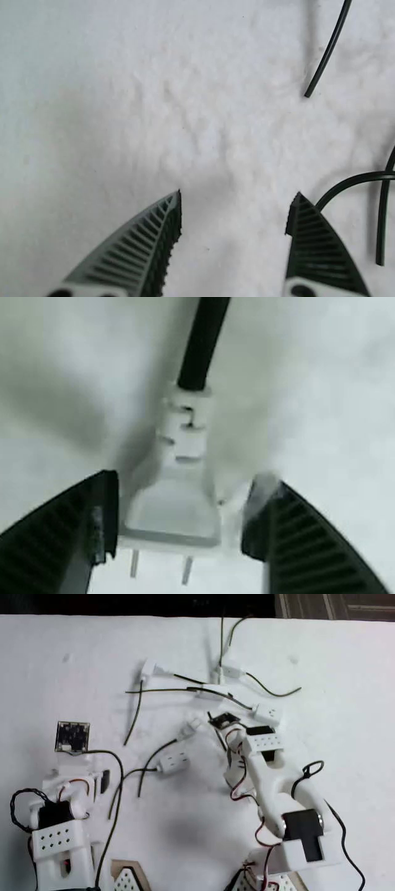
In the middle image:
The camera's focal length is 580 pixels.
Q: Is the distance from the camera to the spot at pixel (360, 329) greater than the distance to the spot at pixel (175, 588)? Answer yes or no.
A: no
Q: Give me the range from the camera to the spot at pixel (134, 381). [millimetres] Digits only.
A: 117
Q: I'd like the distance from the camera to the two-prong plug near (170, 513). [millimetres] Digits only.
A: 124
Q: I want to know how far the two-prong plug near (170, 513) is from the spot at pixel (360, 329). [millimetres] Digits only.
A: 53
Q: Estimate depth: the spot at pixel (346, 301). [millimetres] Digits only.
A: 108
